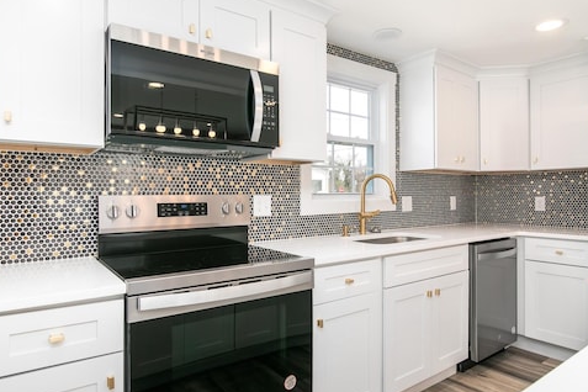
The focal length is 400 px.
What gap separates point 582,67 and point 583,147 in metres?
0.60

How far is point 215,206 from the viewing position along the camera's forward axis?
2094mm

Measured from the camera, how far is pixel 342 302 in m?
1.96

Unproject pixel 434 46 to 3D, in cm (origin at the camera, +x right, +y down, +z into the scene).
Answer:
(100, -107, 292)

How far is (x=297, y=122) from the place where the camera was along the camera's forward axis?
7.07ft

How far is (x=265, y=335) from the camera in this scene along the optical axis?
1.61 metres

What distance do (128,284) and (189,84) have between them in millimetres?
862

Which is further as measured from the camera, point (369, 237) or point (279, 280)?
point (369, 237)

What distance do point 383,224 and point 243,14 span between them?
1817 millimetres

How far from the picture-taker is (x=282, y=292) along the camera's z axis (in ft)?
5.48

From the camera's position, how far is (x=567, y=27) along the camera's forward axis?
2616mm

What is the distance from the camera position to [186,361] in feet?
4.59

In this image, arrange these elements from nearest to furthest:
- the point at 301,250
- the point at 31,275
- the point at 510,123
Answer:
the point at 31,275 → the point at 301,250 → the point at 510,123

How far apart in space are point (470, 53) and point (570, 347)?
2.23 metres

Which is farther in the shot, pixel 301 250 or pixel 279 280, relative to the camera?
pixel 301 250

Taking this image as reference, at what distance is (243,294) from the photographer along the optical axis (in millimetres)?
1525

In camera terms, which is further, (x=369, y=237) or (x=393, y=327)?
(x=369, y=237)

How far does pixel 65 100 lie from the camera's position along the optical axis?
1.49 m

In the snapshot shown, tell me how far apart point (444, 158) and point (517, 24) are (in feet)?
3.19

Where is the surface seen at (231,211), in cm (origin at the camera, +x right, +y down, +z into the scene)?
(-34, 9, 216)

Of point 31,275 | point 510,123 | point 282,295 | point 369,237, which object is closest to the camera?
point 31,275

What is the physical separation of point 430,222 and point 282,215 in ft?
5.24

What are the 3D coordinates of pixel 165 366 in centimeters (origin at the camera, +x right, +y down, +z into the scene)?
(-44, 59, 135)
